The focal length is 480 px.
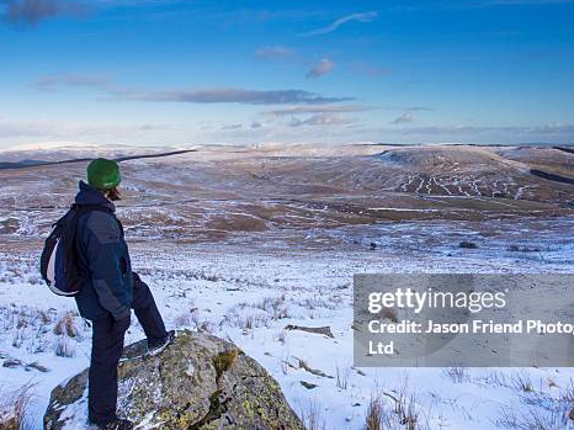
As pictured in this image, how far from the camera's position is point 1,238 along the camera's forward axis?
4994 cm

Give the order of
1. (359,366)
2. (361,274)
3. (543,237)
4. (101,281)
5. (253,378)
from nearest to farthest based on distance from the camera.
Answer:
(101,281) < (253,378) < (359,366) < (361,274) < (543,237)

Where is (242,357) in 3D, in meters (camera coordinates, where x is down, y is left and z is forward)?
(1.48, 0.47, 4.96)

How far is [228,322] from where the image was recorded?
10.4 meters

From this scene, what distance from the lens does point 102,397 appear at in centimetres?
409

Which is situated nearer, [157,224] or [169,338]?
[169,338]

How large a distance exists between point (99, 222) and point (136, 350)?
1.58 meters

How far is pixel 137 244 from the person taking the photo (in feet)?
150

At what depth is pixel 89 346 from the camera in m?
7.60

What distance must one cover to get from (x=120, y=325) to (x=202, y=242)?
48671mm

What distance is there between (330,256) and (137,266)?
15761mm

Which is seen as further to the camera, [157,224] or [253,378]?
[157,224]

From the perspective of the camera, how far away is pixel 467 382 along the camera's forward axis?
7141mm

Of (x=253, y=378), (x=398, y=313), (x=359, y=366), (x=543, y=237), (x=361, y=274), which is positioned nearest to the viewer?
(x=253, y=378)

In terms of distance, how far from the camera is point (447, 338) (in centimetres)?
1153

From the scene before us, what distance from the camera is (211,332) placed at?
9.27m

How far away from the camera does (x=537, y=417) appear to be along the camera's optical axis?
557cm

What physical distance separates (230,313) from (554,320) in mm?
9677

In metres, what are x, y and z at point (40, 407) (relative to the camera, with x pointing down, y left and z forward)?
(1.96, 2.51, 4.86)

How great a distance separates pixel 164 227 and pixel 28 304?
52745 millimetres

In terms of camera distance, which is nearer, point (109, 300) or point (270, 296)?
point (109, 300)

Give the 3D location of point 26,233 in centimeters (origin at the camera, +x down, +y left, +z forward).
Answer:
(218, 3023, 5589)

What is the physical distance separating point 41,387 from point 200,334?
1.98m
